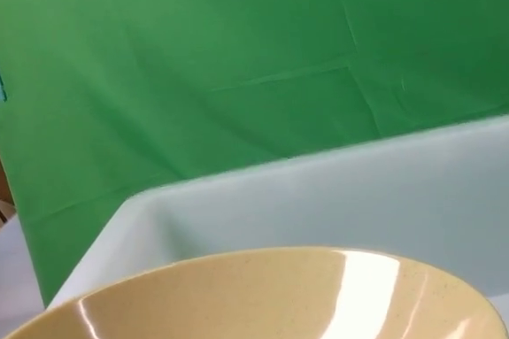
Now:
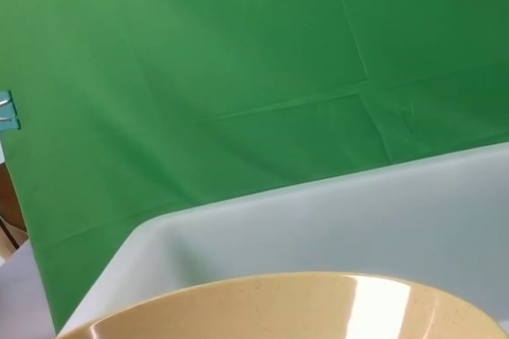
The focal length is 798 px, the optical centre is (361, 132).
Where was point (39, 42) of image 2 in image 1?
[24, 13]
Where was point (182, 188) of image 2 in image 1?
[171, 161]
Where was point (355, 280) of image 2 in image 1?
[344, 255]
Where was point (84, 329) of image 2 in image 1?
[72, 304]
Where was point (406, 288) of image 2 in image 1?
[396, 264]
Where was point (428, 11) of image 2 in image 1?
out of view
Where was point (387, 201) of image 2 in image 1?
[377, 176]
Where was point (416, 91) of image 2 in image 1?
[407, 65]
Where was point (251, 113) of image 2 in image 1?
[241, 87]
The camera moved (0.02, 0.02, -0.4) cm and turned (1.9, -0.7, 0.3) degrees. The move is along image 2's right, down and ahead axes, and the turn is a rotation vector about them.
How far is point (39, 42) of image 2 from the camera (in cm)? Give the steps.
Match in image 1: (24, 13)
Lens distortion: small
Corrected for the turn = (24, 13) rotated by (-1.9, 0.7, -0.3) degrees = (36, 42)
Parallax in x = 36 − 39 = -3 px, too small to triangulate
Depth ≈ 67.1 cm
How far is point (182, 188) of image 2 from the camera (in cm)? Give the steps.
Match in image 1: (171, 161)
Lens distortion: small
Corrected for the turn = (171, 161) rotated by (-1.9, 0.7, -0.3) degrees = (181, 188)
Parallax in x = 181 − 182 = -1 px, too small to triangulate
Depth ≈ 68.8 cm
